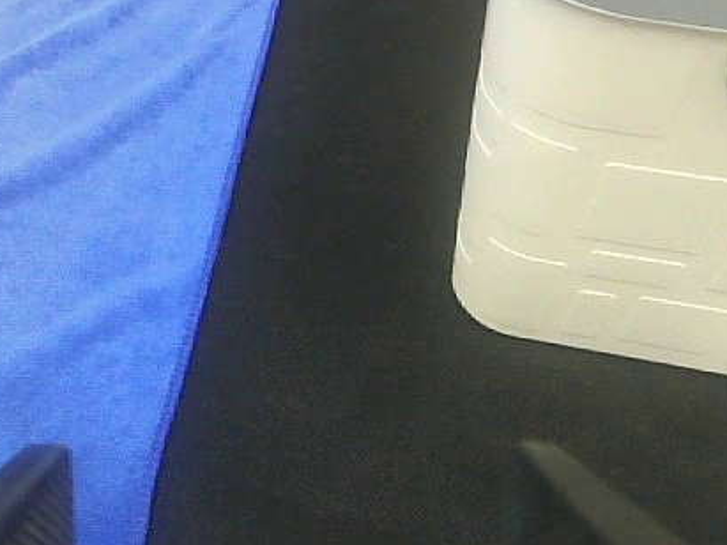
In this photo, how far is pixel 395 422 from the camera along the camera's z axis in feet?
1.31

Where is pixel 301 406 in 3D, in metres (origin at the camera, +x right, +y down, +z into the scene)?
(-0.028, 0.061, 0.399)

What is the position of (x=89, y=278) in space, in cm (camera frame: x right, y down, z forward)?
(-13.7, 0.3, 43.3)

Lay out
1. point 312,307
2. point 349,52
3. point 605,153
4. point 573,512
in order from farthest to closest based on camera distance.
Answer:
point 349,52, point 312,307, point 605,153, point 573,512

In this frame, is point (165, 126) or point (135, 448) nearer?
point (135, 448)

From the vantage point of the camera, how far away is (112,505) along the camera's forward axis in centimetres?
35.8

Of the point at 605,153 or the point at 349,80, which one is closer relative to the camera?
the point at 605,153

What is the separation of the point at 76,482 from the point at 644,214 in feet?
0.83

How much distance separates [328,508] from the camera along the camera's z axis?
369mm

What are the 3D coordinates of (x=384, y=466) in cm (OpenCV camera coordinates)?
(0.9, 8.4, 38.4)

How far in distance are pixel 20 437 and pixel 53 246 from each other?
0.364ft

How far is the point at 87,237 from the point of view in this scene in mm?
449

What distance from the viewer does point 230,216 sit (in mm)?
469

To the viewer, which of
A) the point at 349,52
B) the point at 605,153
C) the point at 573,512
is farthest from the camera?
the point at 349,52

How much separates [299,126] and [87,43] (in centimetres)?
15.4

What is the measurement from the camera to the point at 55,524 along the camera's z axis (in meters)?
0.11

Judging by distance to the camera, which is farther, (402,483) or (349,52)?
(349,52)

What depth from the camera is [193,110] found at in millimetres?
521

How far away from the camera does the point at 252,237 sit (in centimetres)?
46.1

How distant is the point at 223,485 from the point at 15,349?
0.12 meters

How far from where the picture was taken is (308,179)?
19.38 inches

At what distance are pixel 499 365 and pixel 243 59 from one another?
262mm

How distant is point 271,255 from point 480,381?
4.84 inches
